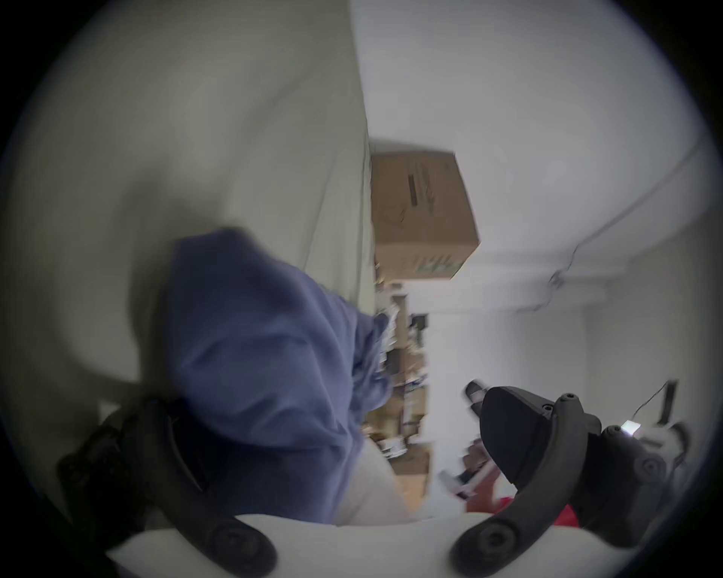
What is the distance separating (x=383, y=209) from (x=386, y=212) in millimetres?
27

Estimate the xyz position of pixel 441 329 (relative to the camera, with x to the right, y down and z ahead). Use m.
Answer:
(1.222, 0.605, 3.102)

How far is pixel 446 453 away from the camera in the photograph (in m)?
2.588

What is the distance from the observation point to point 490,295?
3.029 metres

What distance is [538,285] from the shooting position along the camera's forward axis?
2923mm

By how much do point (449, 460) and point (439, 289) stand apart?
282.4 cm

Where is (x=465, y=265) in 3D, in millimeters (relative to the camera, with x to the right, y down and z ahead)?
(1294, -307, 2470)

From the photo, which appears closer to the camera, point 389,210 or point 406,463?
point 389,210

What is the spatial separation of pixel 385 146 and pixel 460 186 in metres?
0.465

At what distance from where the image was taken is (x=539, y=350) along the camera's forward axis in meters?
2.782

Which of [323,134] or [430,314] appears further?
[430,314]

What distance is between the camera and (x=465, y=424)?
2.665m

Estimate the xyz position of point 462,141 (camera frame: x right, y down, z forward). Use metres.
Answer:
(0.550, -0.814, 0.906)

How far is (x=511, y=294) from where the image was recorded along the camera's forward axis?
298.3 cm

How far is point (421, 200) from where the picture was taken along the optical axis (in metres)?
0.921

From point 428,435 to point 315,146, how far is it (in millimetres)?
3623

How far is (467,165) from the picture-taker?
107.3 centimetres

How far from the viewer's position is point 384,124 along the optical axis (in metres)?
0.864

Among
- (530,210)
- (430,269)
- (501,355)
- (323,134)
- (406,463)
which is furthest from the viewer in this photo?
(501,355)

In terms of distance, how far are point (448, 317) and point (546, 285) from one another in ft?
6.738

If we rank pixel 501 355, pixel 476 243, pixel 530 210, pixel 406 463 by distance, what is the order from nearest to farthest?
1. pixel 476 243
2. pixel 530 210
3. pixel 406 463
4. pixel 501 355

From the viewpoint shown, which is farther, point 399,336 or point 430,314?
point 430,314

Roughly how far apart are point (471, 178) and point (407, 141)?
1.761 ft
